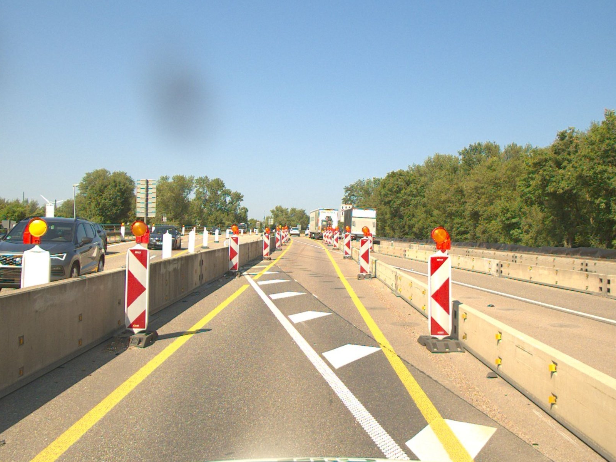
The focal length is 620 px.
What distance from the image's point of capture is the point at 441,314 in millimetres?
8330

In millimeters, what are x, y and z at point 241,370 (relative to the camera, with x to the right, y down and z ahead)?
(-726, 1453, 6788)

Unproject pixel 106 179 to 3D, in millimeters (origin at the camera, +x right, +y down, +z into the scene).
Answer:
(-23980, -5784, 73403)

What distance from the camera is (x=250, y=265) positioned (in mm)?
26243

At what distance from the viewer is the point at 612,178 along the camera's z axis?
38967 millimetres

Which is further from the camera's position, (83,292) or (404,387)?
(83,292)

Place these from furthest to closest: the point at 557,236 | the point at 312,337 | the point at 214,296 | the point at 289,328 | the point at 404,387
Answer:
1. the point at 557,236
2. the point at 214,296
3. the point at 289,328
4. the point at 312,337
5. the point at 404,387

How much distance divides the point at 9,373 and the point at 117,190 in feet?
231

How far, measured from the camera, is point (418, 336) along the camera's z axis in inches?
362

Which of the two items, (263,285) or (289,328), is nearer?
(289,328)

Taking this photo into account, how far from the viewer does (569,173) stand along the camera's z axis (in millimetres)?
39514

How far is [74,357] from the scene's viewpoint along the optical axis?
6.95 metres

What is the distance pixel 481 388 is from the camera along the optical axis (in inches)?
245

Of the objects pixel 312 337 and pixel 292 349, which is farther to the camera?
pixel 312 337

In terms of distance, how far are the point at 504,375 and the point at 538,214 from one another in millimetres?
44560

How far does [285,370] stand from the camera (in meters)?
6.83

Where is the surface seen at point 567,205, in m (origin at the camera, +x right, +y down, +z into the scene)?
(18.19, -1.74, 44.06)

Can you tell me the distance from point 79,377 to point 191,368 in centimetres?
116

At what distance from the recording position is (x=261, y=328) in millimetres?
9720

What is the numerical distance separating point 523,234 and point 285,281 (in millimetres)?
39946

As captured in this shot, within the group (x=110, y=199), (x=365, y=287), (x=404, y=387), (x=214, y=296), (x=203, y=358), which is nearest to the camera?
(x=404, y=387)

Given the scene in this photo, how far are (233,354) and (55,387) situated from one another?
2.28m

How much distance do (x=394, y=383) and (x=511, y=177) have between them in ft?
180
